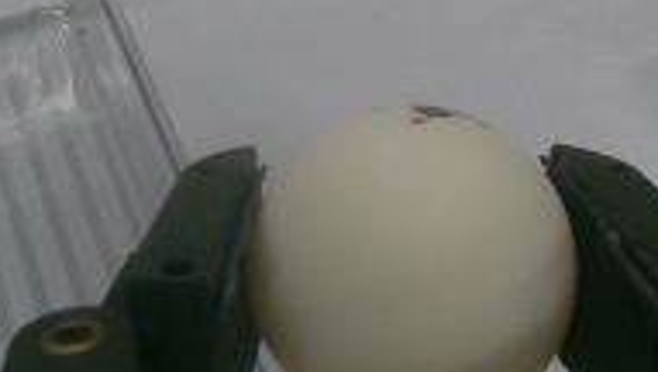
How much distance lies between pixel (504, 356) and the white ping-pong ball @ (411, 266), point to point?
1.7 cm
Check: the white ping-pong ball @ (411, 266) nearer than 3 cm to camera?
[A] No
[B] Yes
A
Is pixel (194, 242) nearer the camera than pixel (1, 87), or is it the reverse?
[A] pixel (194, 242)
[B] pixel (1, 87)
A
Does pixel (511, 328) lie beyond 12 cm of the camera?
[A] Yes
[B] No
B
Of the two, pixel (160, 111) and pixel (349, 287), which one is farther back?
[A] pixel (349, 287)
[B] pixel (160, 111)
B
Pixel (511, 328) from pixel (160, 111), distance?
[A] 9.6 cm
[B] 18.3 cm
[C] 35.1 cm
B
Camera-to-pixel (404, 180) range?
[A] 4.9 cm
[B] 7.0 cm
B
